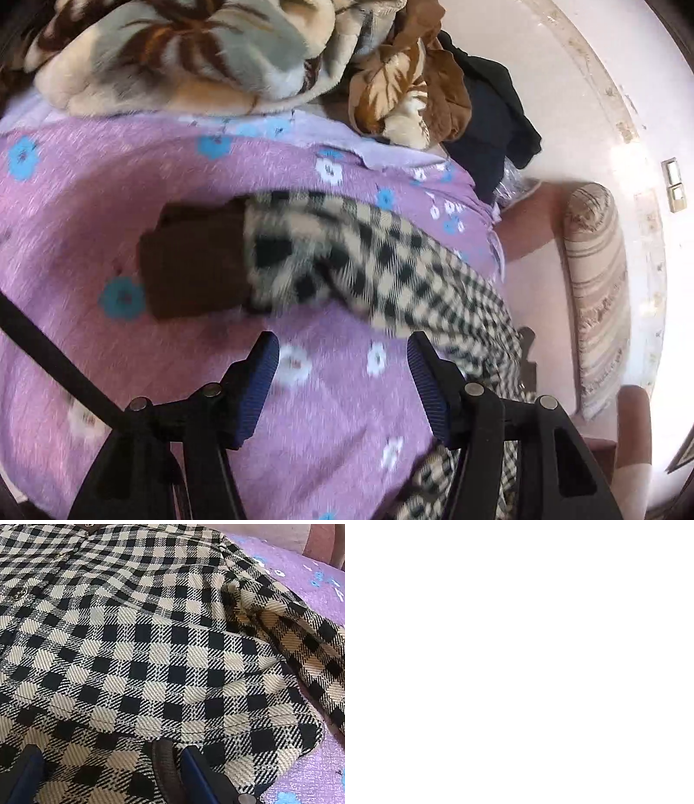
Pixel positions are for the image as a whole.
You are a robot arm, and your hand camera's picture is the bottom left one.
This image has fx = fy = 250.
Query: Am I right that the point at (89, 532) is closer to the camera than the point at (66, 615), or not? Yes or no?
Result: No.
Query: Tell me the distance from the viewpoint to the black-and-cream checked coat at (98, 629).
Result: 17.7 cm.
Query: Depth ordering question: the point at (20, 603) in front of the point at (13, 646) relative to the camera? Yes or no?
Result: No.
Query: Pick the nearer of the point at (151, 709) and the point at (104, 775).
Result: The point at (104, 775).
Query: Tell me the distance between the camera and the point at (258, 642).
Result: 18.4 cm.
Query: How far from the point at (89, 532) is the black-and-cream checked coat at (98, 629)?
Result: 20.6 cm.
